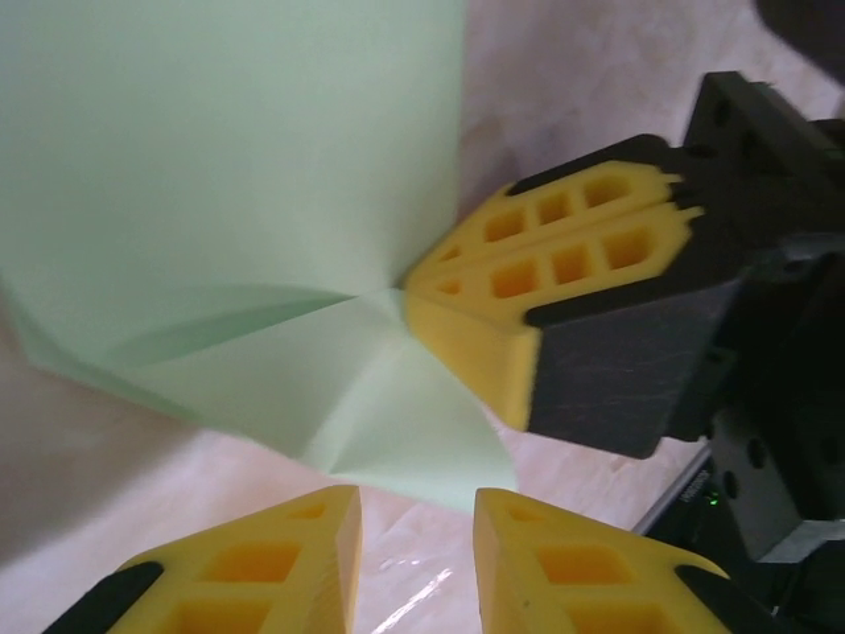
Q1. is the paper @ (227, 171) more right than the gripper fingers
A1. no

Q2. Robot, how far up or down in your own frame do you need to shift to line up with the paper? No need to be exact. Use a full sentence.
A2. Viewed through the wrist-mounted camera, the paper is displaced vertically from the gripper's boresight by 55 mm up.

Q3. How far forward, along the gripper's axis, is the paper from the tips of the jaws? No need to be exact. Use a full sentence.
A3. Measured along the approach axis, the fingertips are short of the paper by 26 mm.

